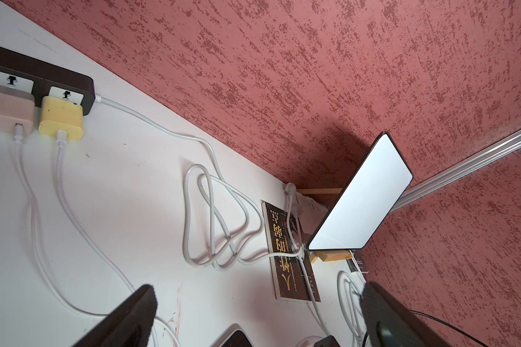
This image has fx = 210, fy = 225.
**Where does the black power strip at <40, 69> sit, left or right, with respect to the gripper?**
left

**Along the approach vector, what's the offset from the TCP to the black power strip at <40, 69> in centimetres? Leave out the unit.**
23.2

